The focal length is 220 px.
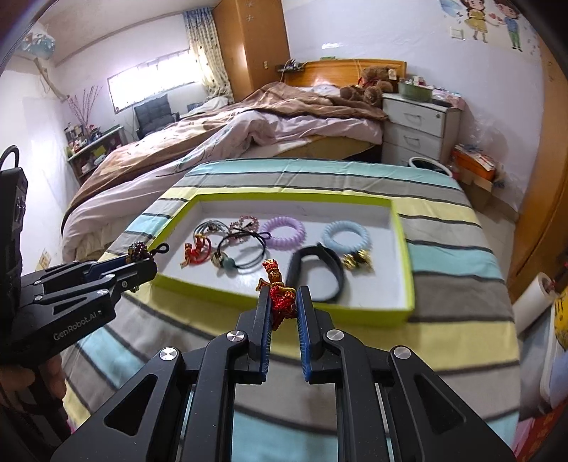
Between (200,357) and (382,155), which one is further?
(382,155)

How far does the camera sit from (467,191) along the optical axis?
3.178ft

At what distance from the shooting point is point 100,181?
66.1 centimetres

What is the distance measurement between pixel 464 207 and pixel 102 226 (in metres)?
0.972

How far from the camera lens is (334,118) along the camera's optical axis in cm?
97.4

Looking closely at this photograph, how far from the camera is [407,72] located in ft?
3.386

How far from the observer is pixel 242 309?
0.195 meters

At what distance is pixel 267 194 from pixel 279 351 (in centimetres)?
19.6

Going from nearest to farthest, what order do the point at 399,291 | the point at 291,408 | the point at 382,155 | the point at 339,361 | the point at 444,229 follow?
the point at 339,361, the point at 291,408, the point at 399,291, the point at 444,229, the point at 382,155

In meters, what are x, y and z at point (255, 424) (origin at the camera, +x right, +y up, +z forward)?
(-0.019, -0.136, 0.116)

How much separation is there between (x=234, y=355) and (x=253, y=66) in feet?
8.463

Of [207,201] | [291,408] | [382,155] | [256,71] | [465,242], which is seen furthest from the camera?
[256,71]

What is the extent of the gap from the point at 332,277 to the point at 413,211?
0.541ft

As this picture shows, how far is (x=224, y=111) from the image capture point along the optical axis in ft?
5.878

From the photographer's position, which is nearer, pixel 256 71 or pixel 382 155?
pixel 382 155

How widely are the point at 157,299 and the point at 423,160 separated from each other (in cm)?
124.3

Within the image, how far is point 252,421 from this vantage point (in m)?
0.118

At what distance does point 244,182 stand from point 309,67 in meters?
2.095

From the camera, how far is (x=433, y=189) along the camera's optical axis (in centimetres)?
30.0

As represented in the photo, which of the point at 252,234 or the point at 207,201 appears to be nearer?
the point at 252,234

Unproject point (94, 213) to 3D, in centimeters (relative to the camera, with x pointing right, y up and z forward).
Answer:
(-63.1, 8.5, 53.2)

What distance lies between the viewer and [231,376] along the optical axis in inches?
2.37

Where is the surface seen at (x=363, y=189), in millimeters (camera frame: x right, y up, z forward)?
(127, 77, 320)
